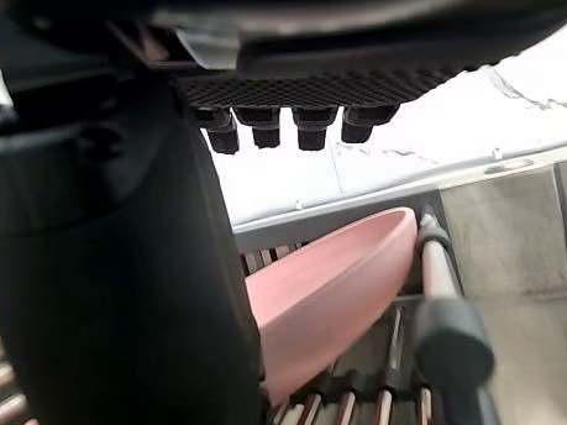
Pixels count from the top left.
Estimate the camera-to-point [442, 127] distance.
The z-distance from the camera to point [442, 127] is 0.36 m.
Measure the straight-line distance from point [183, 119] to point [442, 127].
A string stretched from point [183, 119] to point [442, 127] would measure 0.35 m.
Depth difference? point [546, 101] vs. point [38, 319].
Relative to the camera, point [546, 101] is deeper than point [38, 319] by 0.27 m.
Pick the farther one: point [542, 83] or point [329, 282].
Between point [329, 282] and point [542, 83], the one that lies farther from the camera is point [542, 83].
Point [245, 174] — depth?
From the lens, point [245, 174] is about 0.44 m away.
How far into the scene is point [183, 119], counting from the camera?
The estimated depth of point [183, 119] from the camera is 0.06 m.
